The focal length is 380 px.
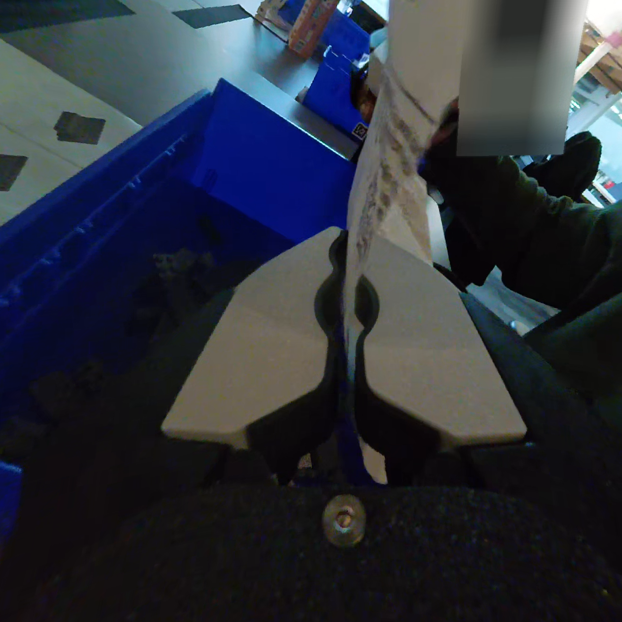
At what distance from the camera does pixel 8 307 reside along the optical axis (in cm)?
16.0

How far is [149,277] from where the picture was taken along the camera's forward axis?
0.923 ft

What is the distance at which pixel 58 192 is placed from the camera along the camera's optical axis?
0.162m

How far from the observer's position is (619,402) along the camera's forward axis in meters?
0.291

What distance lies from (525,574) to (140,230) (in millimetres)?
284

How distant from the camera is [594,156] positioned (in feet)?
3.528

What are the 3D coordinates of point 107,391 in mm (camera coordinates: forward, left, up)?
(77, 36, -13)

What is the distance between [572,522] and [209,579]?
48 millimetres

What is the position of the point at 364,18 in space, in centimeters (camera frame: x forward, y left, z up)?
(130.5, -21.4, 115.0)

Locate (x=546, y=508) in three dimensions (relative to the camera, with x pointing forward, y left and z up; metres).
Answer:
(0.055, -0.034, -0.027)

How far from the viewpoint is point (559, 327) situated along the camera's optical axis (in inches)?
15.29

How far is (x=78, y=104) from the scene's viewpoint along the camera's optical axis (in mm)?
341

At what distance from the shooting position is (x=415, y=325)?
0.278 feet

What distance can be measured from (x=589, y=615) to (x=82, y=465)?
2.73 inches

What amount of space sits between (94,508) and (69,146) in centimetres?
33.5

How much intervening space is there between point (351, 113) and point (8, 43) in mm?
529

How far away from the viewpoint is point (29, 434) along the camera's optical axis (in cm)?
19.5
